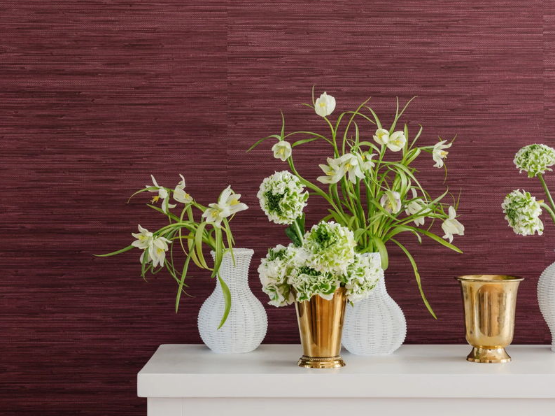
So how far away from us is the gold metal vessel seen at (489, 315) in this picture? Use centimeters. Somewhere near 157.8cm.
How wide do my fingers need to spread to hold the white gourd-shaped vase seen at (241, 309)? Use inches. I'd estimate 4.1in.
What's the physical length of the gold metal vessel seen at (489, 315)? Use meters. 0.139m end to end.
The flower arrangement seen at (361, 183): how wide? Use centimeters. Roughly 37.0cm.
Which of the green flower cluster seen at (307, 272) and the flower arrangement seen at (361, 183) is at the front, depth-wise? Pretty sure it's the green flower cluster.
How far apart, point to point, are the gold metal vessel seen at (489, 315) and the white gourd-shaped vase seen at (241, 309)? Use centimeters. Straight line: 40.4cm.
